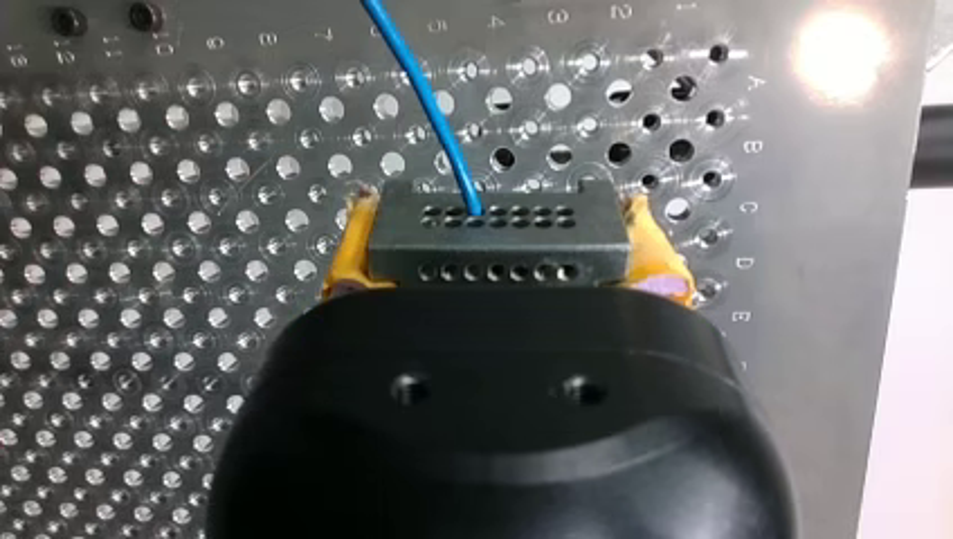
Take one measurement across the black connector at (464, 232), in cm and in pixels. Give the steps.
True size ≈ 4.7 cm
Edges: (371, 232), (625, 232)
Size in pixels = 625 − 371 = 254 px
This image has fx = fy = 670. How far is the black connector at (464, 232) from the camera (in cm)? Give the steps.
Distance = focal length × true size / size in pixels = 670 × 4.7 / 254 = 12.4 cm
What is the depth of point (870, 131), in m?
0.215
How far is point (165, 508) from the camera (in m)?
0.316
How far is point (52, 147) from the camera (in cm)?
26.2
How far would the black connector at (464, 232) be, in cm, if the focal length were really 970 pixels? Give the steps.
Distance = focal length × true size / size in pixels = 970 × 4.7 / 254 = 17.9 cm
